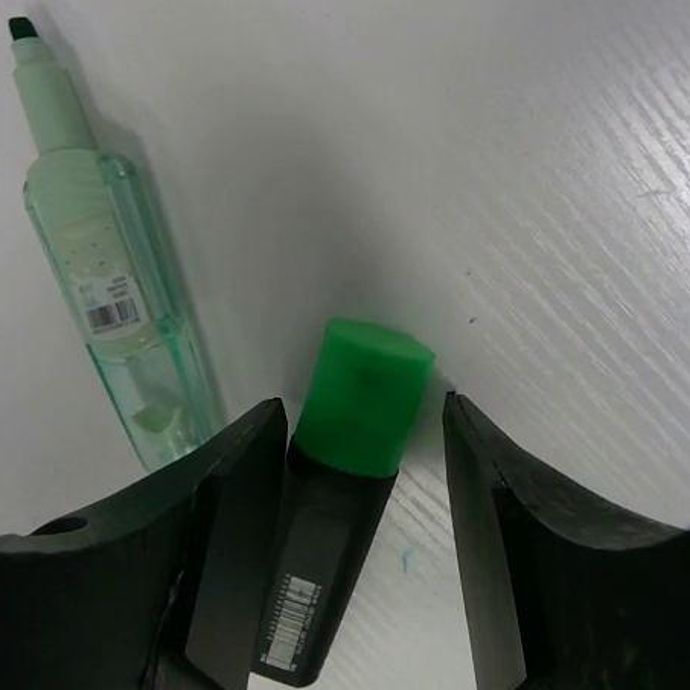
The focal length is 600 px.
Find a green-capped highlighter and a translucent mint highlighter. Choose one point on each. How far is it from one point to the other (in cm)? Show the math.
Green-capped highlighter: at (329, 541), depth ≈ 13.8 cm
Translucent mint highlighter: at (110, 299), depth ≈ 14.3 cm
Gap across the image ≈ 7.7 cm
Depth gap = 14.3 − 13.8 = 0.5 cm
Distance = √(gap across the image² + depth gap²) = √(7.7² + 0.5²) = 7.7 cm
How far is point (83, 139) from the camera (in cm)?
13.9
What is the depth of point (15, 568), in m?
0.04
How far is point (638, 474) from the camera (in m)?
0.15
